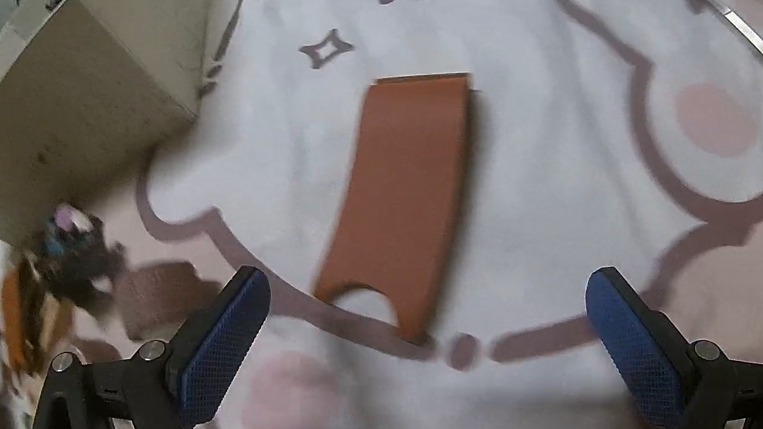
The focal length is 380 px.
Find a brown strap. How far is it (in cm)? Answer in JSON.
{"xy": [397, 220], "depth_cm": 14.1}
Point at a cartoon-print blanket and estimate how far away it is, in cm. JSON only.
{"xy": [637, 143], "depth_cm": 14.8}
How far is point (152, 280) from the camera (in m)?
0.116
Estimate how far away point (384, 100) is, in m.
0.162
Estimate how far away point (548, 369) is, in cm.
11.4
